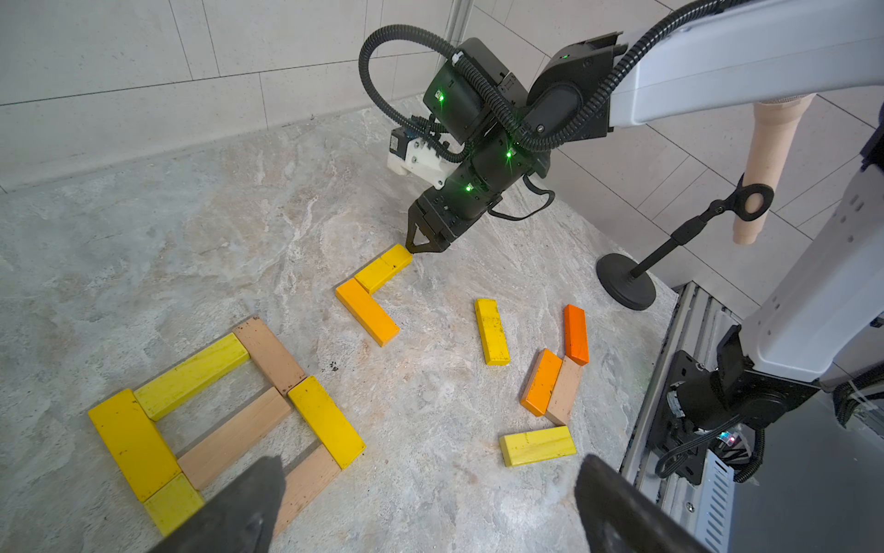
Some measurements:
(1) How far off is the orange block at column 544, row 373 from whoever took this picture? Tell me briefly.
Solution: Somewhere near 40.6 cm.
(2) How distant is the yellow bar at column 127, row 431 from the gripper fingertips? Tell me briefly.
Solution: 30.6 cm, roughly.
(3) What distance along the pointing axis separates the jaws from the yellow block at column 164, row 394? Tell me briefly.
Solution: That'd be 14.7 cm.
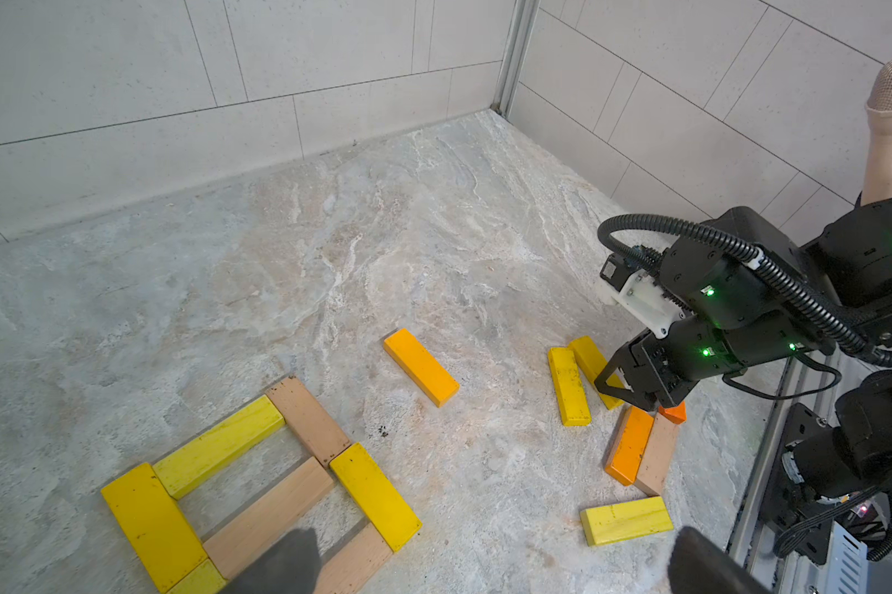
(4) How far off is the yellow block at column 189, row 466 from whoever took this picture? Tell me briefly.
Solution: Somewhere near 29.1 cm.
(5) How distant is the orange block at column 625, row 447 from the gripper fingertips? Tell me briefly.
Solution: 34.2 cm, roughly.
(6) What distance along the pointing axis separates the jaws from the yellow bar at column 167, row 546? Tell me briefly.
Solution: That'd be 10.6 cm.
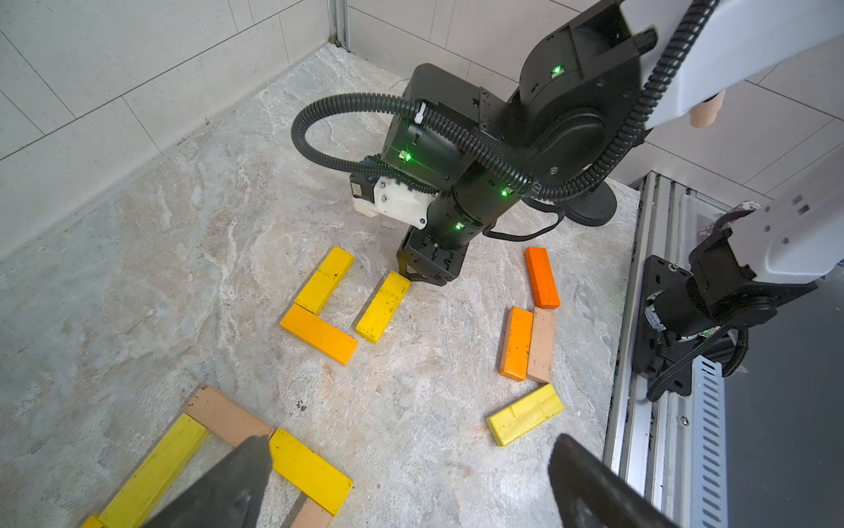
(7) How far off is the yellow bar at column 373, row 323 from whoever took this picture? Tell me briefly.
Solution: Somewhere near 35.7 cm.
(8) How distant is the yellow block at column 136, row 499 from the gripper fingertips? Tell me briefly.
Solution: 31.5 cm, roughly.
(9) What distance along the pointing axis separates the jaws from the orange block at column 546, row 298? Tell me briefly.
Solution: That'd be 28.5 cm.
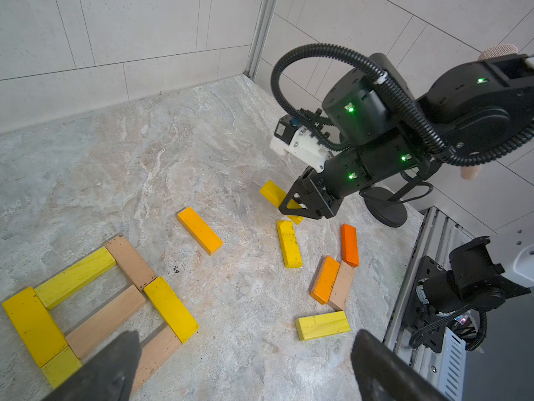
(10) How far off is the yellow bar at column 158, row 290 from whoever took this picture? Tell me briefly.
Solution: Somewhere near 31.7 cm.
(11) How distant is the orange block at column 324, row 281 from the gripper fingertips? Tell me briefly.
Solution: 34.3 cm, roughly.
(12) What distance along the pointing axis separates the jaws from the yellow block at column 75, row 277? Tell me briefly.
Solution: That'd be 16.6 cm.
